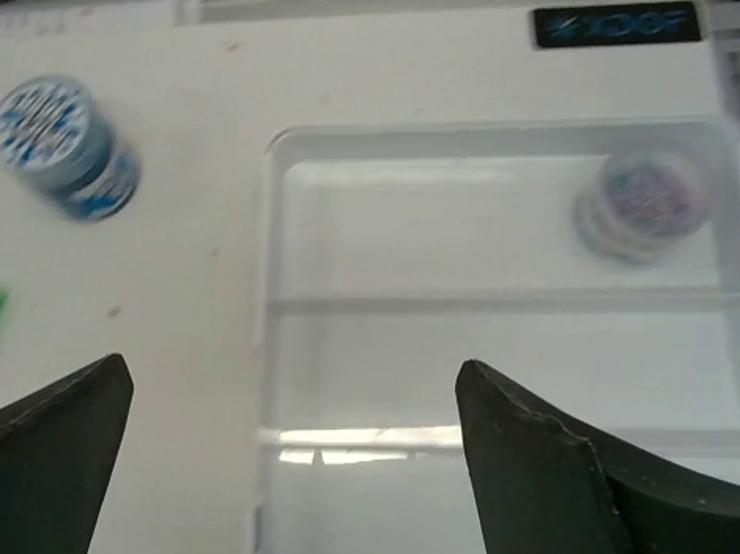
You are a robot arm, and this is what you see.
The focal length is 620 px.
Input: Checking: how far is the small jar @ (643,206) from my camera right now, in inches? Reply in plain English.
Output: Seen from the camera, the small jar @ (643,206) lies at a depth of 13.6 in.
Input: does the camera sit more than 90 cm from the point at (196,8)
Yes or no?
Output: no
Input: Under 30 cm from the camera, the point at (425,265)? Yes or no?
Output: no
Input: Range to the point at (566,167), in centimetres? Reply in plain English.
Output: The point at (566,167) lies at roughly 39.9 cm from the camera.
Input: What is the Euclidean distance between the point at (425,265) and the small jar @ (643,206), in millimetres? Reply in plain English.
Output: distance from the point at (425,265) to the small jar @ (643,206) is roughly 122 mm
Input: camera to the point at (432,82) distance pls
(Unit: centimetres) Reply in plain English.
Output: The distance between the lens and the point at (432,82) is 42.8 cm.
